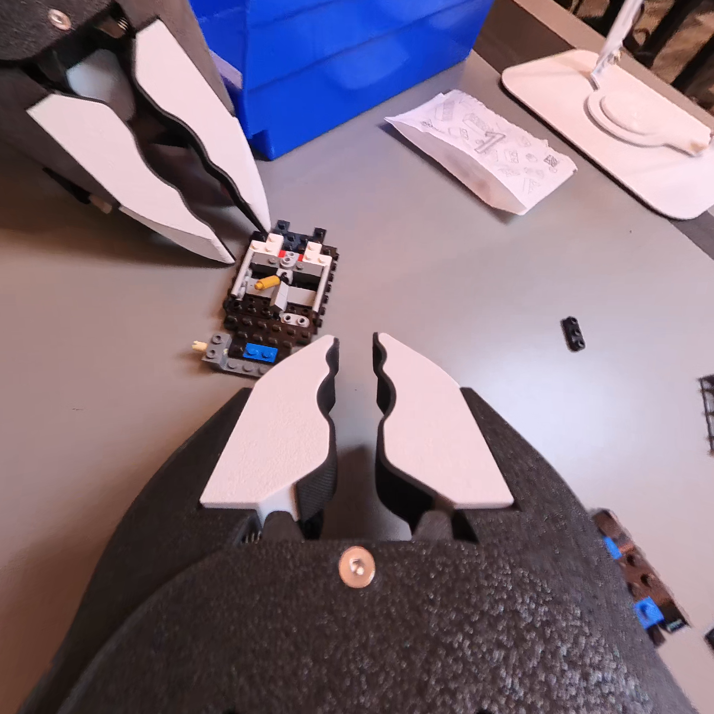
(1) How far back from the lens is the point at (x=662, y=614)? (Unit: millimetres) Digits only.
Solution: 129
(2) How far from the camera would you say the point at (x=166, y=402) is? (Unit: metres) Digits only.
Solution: 0.149
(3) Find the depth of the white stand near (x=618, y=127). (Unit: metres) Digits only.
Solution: 0.280
